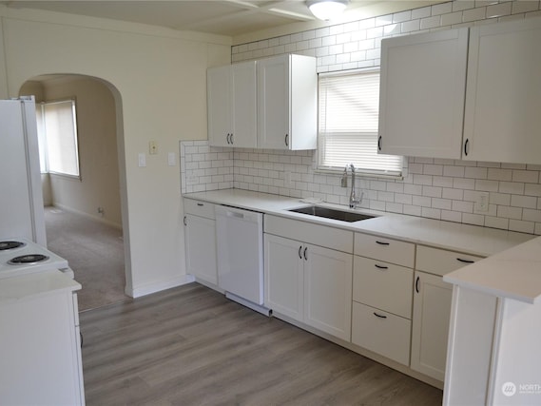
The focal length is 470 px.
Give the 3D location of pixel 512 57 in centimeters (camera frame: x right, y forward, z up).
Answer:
(127, 248, 76)

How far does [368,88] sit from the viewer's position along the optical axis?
141 inches

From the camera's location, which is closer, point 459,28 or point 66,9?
point 459,28

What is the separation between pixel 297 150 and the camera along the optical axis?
4.17 meters

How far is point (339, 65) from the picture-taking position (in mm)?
3723

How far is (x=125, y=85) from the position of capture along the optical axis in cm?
404

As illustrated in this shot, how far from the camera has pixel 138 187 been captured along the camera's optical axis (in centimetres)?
423

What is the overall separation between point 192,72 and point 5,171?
83.3 inches

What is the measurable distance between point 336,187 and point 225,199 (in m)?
0.99

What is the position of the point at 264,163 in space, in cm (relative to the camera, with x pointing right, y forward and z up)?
(-6, 458, 39)

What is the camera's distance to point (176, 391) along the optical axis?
2.82 meters

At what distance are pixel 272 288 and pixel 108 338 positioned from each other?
1289 mm

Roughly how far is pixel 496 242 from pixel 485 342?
40.8 inches

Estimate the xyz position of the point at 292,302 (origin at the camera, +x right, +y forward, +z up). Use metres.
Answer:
(0.17, 3.59, -0.76)

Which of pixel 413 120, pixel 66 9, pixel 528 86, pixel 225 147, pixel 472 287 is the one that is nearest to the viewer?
pixel 472 287

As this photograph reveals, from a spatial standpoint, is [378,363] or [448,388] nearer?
[448,388]

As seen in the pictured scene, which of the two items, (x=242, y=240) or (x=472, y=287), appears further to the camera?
(x=242, y=240)

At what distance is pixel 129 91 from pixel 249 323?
87.1 inches

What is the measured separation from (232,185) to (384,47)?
92.6 inches

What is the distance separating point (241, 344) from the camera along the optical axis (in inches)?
134

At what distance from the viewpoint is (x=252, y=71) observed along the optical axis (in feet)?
13.3

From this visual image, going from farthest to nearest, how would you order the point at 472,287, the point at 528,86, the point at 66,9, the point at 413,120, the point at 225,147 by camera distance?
1. the point at 225,147
2. the point at 66,9
3. the point at 413,120
4. the point at 528,86
5. the point at 472,287

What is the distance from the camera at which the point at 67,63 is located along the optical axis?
3.73 metres
